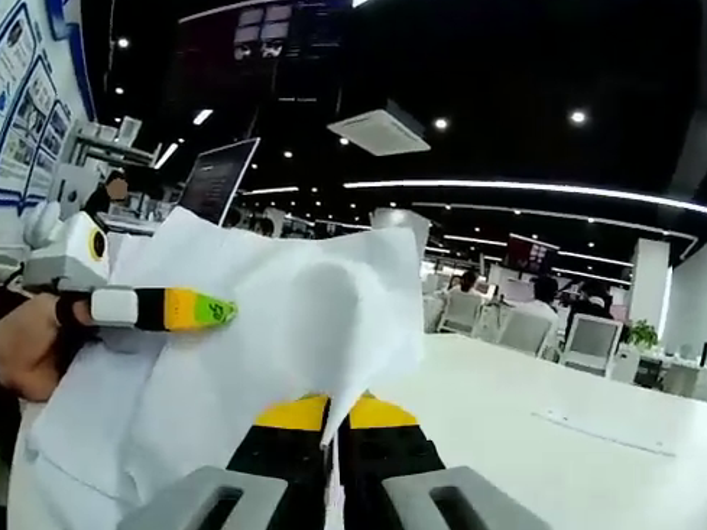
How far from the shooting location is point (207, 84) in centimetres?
68.8

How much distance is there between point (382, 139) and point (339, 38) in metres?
3.04

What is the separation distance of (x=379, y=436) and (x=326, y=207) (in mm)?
5932

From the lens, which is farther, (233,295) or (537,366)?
(537,366)

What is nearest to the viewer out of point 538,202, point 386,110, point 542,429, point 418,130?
point 542,429

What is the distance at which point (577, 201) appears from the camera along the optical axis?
401.6cm

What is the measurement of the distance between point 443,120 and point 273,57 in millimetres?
2852

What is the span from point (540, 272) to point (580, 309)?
0.88 metres

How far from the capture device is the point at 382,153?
387.8 centimetres

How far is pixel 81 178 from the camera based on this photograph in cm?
261.2

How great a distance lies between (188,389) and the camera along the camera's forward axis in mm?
157

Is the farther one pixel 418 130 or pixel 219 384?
pixel 418 130

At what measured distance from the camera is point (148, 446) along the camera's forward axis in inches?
4.92

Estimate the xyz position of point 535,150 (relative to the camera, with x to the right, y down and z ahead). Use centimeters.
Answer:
(235.9, -143.9, 319.8)

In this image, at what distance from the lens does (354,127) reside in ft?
10.85

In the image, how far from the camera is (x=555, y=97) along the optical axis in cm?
213.9

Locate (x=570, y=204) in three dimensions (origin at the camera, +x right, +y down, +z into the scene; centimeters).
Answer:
(377.2, -101.8, 421.2)

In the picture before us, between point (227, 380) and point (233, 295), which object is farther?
point (233, 295)

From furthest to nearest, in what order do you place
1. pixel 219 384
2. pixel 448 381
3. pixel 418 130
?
1. pixel 418 130
2. pixel 448 381
3. pixel 219 384

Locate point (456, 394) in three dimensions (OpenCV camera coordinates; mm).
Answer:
(164, 205, 431)

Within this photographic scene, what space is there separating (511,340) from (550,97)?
232.3cm

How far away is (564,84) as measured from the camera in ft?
6.26

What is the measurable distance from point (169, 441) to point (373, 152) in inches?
162.13
